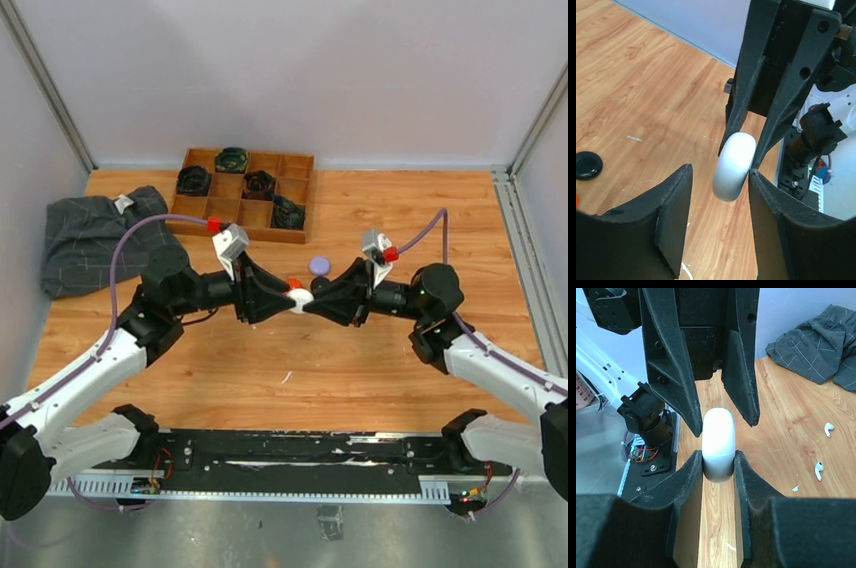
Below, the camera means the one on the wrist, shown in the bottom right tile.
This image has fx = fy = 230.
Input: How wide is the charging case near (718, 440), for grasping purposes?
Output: about 0.8 inches
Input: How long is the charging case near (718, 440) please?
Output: about 1.8 inches
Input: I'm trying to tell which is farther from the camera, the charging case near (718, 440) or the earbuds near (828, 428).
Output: the earbuds
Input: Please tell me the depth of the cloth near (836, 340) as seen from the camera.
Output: about 22.0 inches
